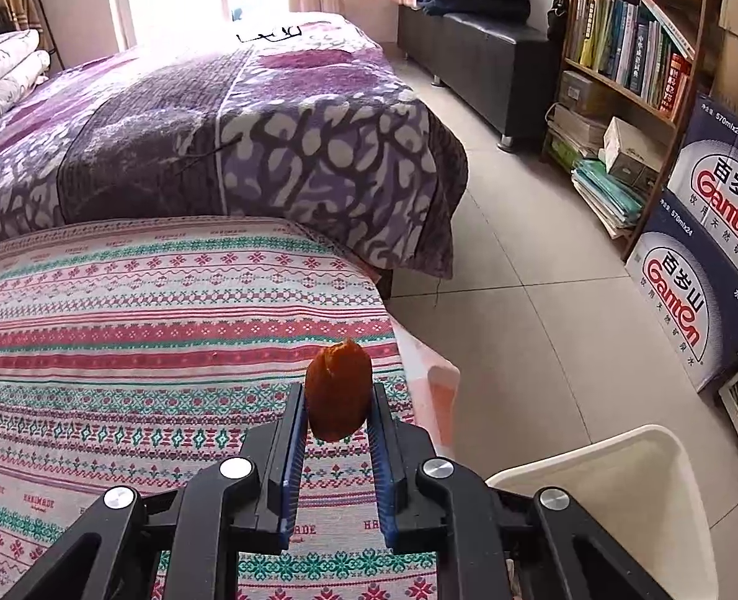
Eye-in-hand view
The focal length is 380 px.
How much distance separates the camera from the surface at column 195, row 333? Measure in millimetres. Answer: 301 mm.
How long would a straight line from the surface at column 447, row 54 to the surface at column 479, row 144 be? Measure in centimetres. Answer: 53.8 cm.
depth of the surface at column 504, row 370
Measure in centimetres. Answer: 60.0 cm.
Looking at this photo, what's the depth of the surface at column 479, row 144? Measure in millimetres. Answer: 1159 mm.
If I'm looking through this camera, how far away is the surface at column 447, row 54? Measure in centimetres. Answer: 133.7 cm.
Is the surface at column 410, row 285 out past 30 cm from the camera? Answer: Yes.
